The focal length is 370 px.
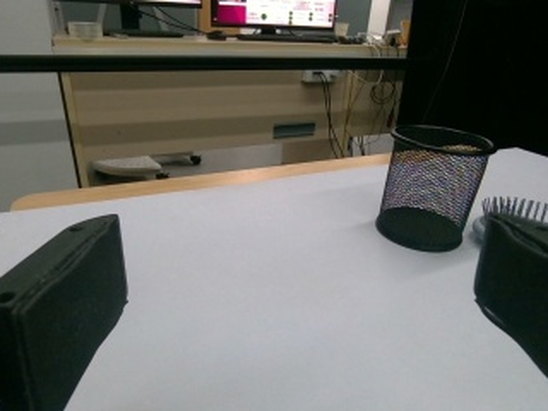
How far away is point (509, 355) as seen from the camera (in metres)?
0.24

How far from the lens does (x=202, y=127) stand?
149.4cm

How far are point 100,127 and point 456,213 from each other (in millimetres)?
1299

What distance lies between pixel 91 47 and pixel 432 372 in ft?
4.29

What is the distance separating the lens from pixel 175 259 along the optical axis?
31.4 centimetres

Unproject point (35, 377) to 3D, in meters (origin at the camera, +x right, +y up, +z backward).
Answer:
(-0.039, -0.028, -0.058)

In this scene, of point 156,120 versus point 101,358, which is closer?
point 101,358

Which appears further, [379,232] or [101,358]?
[379,232]

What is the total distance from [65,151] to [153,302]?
1.22 metres

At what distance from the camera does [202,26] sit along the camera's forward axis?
66.53 inches

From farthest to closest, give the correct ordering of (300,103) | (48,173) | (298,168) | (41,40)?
(300,103) > (48,173) > (41,40) > (298,168)

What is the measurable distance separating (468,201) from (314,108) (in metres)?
1.40

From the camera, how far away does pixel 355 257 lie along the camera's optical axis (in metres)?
0.33

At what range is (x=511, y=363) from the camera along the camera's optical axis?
235mm

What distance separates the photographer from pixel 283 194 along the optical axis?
450mm

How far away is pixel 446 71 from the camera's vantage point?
4.699ft

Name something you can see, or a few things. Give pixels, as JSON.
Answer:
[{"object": "mesh cup", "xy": [434, 187]}]

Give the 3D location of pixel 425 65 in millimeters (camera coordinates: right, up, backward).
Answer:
(582, 538, -1449)
